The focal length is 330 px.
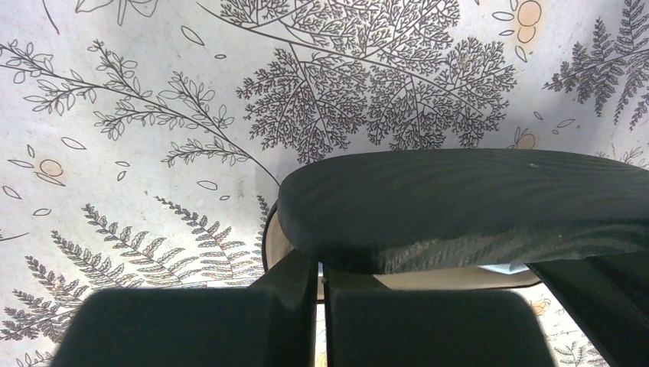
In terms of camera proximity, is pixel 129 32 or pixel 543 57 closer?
pixel 129 32

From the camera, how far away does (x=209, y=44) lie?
0.12 metres

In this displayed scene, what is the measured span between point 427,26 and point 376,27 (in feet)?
0.07

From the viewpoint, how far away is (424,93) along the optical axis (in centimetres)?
14.2

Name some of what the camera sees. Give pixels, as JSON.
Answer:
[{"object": "lid", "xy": [459, 206]}]

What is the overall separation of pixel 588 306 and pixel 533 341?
142 millimetres

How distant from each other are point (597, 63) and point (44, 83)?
23.0 centimetres

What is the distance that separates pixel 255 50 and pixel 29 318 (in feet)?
0.54

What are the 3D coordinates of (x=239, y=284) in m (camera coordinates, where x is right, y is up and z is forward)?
(-0.045, -0.050, 0.170)

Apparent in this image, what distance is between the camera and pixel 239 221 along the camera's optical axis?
15.3cm

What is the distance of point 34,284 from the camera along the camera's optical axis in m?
0.15

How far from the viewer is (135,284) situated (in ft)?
0.52

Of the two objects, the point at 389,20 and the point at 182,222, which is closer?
the point at 389,20

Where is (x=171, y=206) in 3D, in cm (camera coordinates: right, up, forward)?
(-6.8, -0.8, 14.4)

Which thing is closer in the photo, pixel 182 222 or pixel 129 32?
pixel 129 32

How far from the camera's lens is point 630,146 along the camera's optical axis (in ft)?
0.58

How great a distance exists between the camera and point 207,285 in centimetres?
17.2

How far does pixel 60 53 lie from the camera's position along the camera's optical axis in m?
0.11
